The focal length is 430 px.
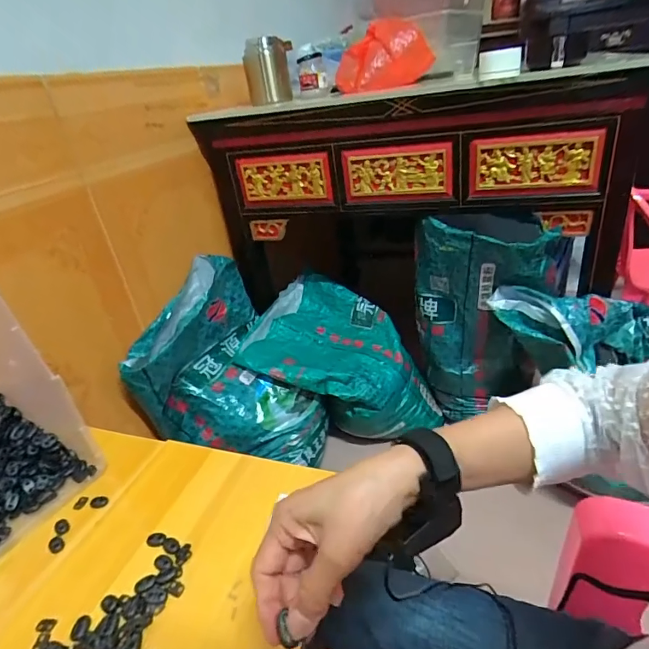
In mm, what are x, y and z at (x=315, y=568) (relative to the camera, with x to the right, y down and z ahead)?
(-5, 151, 271)

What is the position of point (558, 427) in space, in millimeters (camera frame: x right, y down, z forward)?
(188, 83, 343)

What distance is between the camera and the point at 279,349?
1.182 meters

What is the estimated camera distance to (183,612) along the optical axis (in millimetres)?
431

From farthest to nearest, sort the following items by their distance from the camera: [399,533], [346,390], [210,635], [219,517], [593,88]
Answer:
[346,390] > [593,88] > [219,517] > [210,635] > [399,533]

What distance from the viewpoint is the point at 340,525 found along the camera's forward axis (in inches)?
11.05

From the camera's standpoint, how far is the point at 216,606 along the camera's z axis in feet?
1.419

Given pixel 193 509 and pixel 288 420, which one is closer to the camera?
pixel 193 509

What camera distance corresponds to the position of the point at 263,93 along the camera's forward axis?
45.04 inches

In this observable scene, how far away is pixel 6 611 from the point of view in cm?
47.0

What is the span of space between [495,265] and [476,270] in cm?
4.0

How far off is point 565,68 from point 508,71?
28.7cm

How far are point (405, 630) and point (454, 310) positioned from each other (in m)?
0.736

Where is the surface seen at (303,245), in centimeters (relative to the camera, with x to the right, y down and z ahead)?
(-5.6, -21.8, 119.3)

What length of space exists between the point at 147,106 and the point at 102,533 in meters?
0.839

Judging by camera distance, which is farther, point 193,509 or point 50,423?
point 50,423

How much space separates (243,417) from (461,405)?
59.6cm

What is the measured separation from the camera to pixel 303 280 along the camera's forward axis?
1.335m

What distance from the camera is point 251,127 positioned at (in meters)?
1.009

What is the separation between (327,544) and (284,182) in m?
0.946

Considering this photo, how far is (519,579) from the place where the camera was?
99.6 cm

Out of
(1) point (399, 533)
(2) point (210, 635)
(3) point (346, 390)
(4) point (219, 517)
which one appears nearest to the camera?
(1) point (399, 533)
